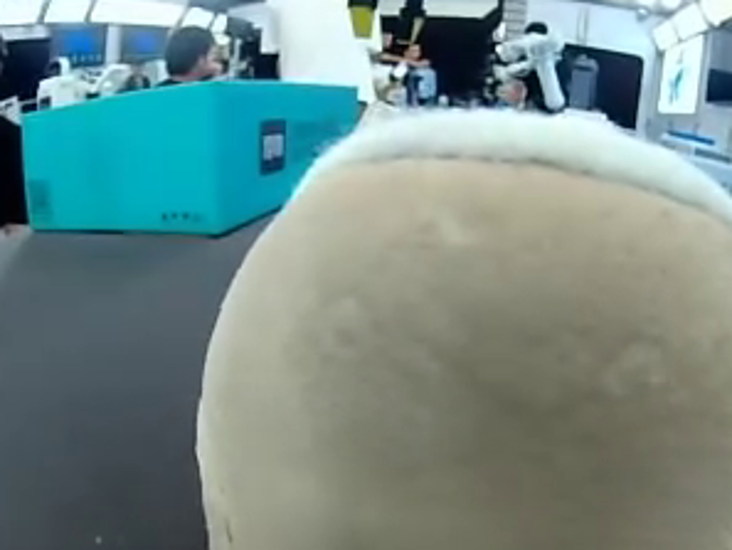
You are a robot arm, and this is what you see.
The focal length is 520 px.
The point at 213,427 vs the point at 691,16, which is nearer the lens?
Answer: The point at 213,427 and the point at 691,16 differ in depth, and the closer of them is the point at 213,427.
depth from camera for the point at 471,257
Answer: Relative to the camera, the point at 471,257 sits at a depth of 4.6 centimeters.
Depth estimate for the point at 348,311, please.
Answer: In camera coordinates, the point at 348,311 has a depth of 4.9 centimeters.
